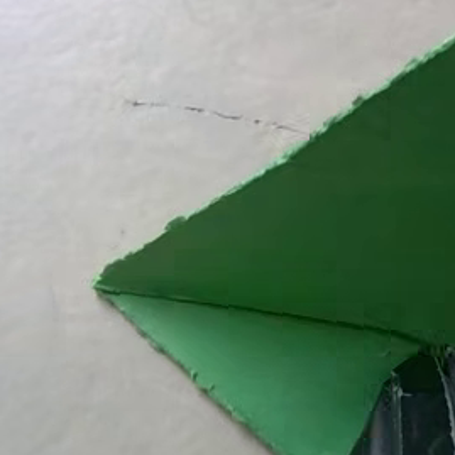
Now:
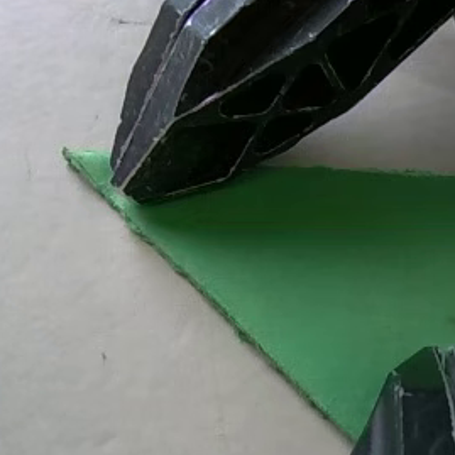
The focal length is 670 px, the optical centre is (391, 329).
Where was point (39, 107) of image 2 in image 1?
[56, 222]
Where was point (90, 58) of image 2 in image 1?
[106, 153]
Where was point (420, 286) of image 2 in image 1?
out of view
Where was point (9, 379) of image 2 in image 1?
out of view
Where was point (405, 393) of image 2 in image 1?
on the gripper
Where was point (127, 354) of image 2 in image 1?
out of view
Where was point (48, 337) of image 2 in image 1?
out of view
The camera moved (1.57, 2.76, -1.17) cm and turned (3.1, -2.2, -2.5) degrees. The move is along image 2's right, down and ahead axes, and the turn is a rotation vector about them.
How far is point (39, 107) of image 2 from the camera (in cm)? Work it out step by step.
Match in image 1: (56, 222)
Lens distortion: too large to triangulate
Depth by eye: about 12.3 cm
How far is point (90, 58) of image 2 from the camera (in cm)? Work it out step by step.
Match in image 1: (106, 153)
Lens distortion: small
With the camera's turn undone = (106, 153) rotated by (-3.1, 2.2, 2.5) degrees = (146, 182)
Shift in y = 182 - 58 = 124 px
Pixels from centre = 182 - 329 = -147 px
Depth = (focal length * move down - pixels from centre * move ahead) / shift = (670 * 2.76 - (-147) * (-1.17)) / 124 = (1849.2 - 171.99) / 124 = 1677.21 / 124 = 13.5 cm
